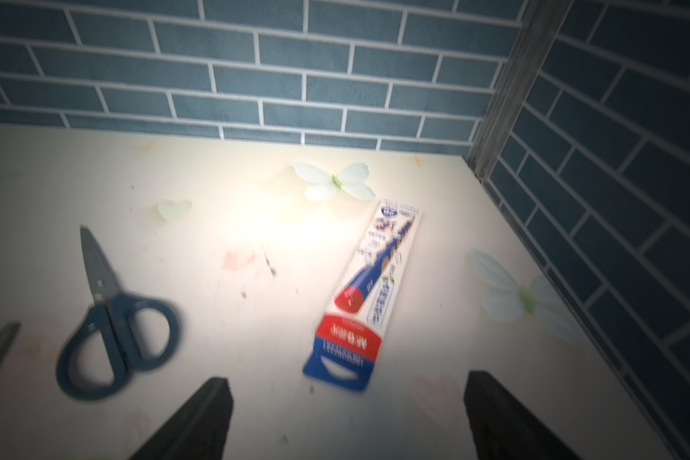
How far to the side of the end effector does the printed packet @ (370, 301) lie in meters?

0.024 meters right.

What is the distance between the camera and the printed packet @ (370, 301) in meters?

About 0.227 meters.

